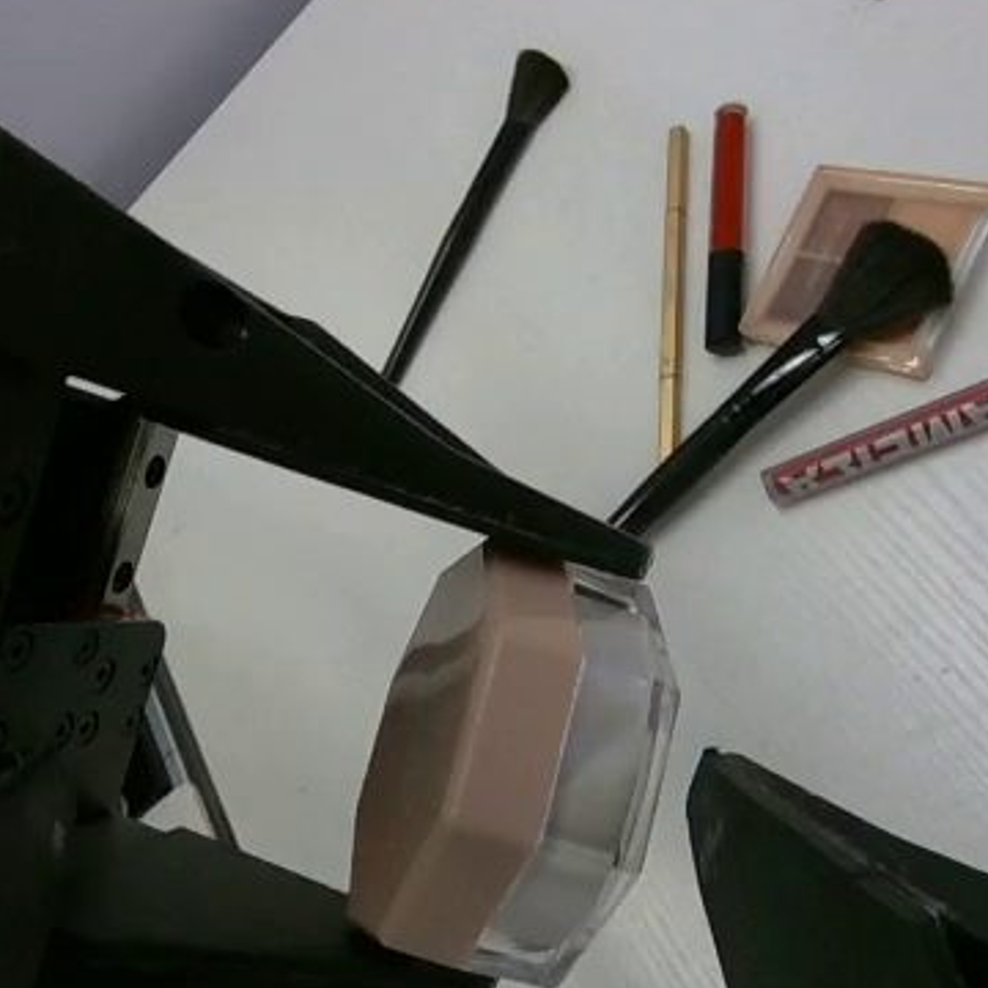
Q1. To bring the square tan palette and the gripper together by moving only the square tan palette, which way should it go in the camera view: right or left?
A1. left

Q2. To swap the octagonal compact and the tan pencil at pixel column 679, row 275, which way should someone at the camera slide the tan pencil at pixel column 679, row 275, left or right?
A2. left

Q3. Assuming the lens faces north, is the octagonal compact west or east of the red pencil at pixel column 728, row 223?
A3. west

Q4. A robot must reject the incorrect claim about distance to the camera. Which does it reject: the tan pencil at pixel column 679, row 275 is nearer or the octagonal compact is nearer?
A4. the tan pencil is nearer

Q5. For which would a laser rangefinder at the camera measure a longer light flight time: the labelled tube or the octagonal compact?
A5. the labelled tube

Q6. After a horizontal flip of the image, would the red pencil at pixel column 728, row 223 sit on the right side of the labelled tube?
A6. yes

